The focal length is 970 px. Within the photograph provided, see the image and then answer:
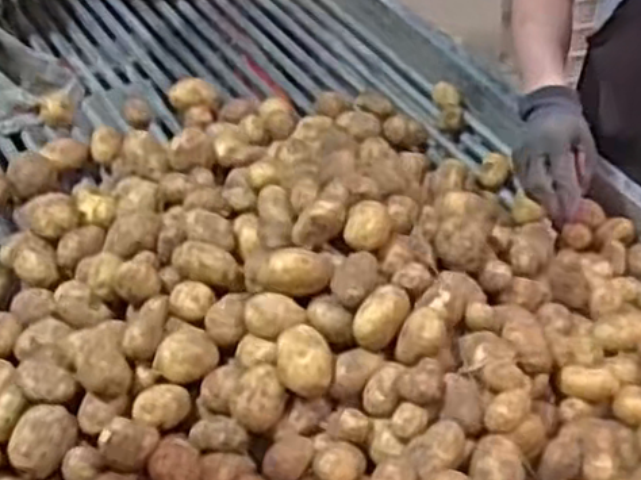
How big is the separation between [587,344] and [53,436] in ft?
1.57

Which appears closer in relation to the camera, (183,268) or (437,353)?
(437,353)

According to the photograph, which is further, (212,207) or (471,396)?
(212,207)

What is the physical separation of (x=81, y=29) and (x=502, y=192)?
698 mm

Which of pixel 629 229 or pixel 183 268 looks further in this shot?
pixel 629 229

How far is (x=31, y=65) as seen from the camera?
4.158 ft

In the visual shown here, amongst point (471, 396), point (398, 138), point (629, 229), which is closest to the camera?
point (471, 396)

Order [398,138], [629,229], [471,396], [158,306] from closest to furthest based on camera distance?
[471,396] → [158,306] → [629,229] → [398,138]

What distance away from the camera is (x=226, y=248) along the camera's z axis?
915mm

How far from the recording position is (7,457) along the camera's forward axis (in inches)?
31.67

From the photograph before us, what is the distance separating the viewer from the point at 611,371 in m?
0.85

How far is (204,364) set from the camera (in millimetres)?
837

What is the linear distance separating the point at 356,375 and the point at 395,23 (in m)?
0.75

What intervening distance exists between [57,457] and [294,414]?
0.643 ft

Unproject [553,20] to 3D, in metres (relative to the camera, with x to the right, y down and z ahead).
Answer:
(0.267, -0.250, 1.100)

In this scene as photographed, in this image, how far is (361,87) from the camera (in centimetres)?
134.9

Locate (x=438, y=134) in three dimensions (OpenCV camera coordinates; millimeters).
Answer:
(151, -134, 1232)

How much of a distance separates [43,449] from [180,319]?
152mm

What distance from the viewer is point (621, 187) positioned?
42.44 inches

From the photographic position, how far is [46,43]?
56.86 inches

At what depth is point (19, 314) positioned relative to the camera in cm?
98.3

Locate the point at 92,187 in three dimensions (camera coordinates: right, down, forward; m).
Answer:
(-0.265, -0.061, 1.172)

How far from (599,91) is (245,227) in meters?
0.50
